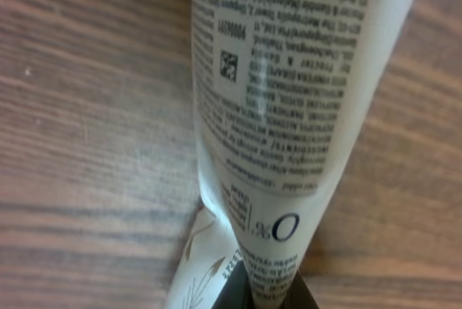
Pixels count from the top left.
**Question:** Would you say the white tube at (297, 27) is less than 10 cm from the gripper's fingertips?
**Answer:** yes

